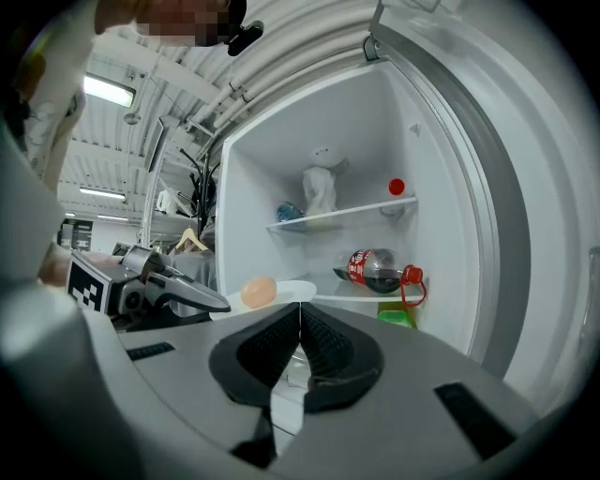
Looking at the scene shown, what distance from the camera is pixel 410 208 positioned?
290 millimetres

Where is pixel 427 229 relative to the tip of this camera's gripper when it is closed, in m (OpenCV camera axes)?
(0.240, -0.065, 0.103)

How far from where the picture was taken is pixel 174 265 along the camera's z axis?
1.914ft

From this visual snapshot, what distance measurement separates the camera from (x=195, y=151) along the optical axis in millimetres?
1488

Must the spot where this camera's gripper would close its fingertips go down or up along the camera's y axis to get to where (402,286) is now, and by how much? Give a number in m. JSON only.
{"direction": "down", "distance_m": 0.040}

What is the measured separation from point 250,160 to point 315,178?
0.694 feet

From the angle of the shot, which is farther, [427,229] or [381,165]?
[381,165]

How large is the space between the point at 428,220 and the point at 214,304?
352 millimetres

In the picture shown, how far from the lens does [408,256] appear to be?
359 millimetres

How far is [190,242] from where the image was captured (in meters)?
0.61

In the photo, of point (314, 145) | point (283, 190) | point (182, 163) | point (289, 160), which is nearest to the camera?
point (314, 145)

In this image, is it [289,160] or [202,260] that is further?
[202,260]

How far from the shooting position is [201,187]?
25.50 inches

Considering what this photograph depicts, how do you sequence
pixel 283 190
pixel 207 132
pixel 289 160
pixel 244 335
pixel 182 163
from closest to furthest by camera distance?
pixel 244 335 < pixel 289 160 < pixel 283 190 < pixel 182 163 < pixel 207 132

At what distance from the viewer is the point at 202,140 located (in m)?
1.41

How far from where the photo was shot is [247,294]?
16.7 centimetres

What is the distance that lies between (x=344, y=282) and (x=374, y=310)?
0.595 ft

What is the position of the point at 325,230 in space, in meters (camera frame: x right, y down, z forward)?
(0.108, -0.025, 0.611)

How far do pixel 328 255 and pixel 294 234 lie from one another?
0.18 metres

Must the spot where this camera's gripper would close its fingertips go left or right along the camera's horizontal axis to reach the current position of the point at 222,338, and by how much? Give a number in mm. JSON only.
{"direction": "left", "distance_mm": 31}

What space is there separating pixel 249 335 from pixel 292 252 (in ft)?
1.60

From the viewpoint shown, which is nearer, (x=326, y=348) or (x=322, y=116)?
(x=326, y=348)

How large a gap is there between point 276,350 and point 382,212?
1.432 feet

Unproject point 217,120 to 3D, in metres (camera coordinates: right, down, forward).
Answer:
(-0.866, -1.192, 1.095)

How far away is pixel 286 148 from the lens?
0.37 meters

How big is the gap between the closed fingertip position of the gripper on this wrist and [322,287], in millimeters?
545

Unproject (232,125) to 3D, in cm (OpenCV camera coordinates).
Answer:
(-79.0, -128.8, 130.8)
